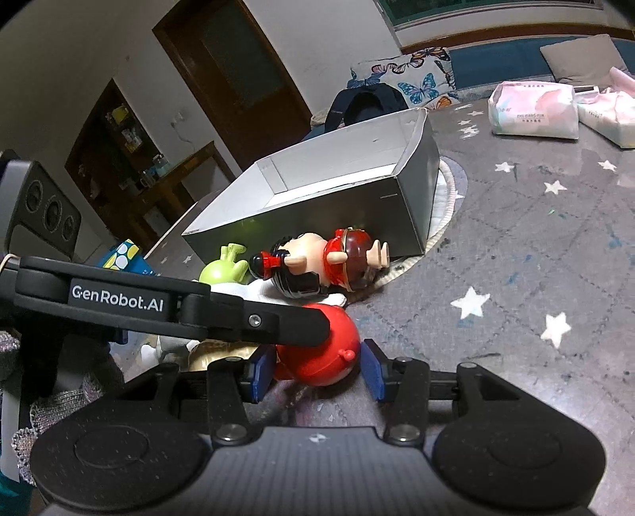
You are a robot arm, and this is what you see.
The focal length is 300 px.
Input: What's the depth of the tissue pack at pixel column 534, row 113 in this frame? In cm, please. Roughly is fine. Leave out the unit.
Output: 24
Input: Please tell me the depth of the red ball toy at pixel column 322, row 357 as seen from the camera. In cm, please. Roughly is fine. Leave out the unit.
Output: 15
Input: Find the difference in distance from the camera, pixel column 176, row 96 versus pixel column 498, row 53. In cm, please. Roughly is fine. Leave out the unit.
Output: 100
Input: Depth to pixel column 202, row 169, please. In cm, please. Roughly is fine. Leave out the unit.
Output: 259
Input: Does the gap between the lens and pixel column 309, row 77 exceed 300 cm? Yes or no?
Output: no
